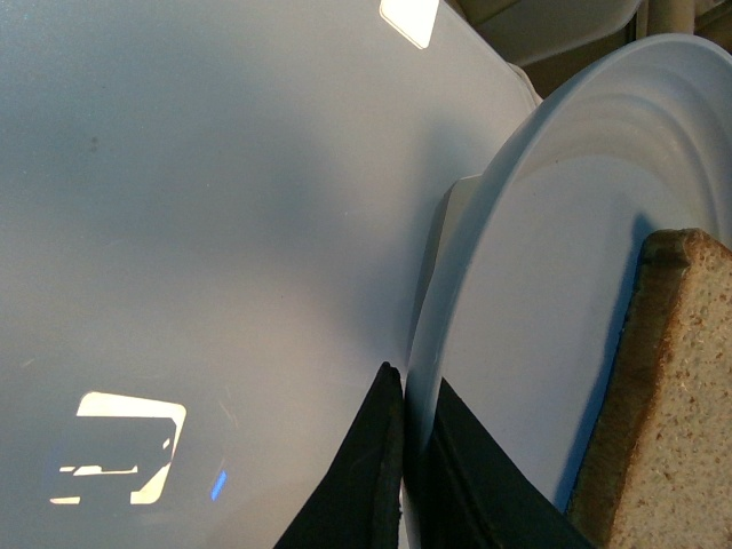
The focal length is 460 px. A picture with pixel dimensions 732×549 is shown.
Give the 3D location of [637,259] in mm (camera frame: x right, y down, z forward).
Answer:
(95, -8, 157)

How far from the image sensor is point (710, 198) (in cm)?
16.9

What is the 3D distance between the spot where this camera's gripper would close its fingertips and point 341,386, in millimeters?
351

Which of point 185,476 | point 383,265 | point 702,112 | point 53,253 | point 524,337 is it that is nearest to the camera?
point 524,337

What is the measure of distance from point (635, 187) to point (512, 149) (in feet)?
0.29

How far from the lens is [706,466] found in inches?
5.87

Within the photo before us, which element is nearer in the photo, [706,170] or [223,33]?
[706,170]

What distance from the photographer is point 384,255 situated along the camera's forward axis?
0.48 m

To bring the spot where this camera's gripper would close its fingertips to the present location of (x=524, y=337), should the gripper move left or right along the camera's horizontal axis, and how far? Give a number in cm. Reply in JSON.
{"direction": "right", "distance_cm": 3.6}

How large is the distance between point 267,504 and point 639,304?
34.9cm

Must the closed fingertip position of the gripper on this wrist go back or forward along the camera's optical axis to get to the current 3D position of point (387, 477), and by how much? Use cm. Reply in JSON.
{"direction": "back", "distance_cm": 3.3}

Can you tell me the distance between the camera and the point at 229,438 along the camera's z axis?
371mm

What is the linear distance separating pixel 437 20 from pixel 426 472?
593mm

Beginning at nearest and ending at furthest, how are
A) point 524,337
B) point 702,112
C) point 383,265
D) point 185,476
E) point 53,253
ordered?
point 524,337, point 702,112, point 53,253, point 185,476, point 383,265

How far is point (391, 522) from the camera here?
0.201 feet

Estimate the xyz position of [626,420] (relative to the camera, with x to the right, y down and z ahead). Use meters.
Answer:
(0.081, 0.043, 0.141)

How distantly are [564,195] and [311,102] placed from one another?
351mm

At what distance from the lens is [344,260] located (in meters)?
0.45

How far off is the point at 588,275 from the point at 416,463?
91mm

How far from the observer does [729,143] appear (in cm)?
15.9

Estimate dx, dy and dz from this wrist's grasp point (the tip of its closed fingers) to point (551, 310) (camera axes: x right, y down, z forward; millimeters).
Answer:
(46, -13, 32)

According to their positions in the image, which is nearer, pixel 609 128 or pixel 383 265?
pixel 609 128

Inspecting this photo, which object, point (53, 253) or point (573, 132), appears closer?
point (573, 132)

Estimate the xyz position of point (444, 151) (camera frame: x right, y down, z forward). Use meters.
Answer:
(0.094, -0.155, 0.544)

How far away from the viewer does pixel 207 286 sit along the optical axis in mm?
365

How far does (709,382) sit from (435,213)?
39.9 centimetres

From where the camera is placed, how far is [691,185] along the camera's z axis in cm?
16.5
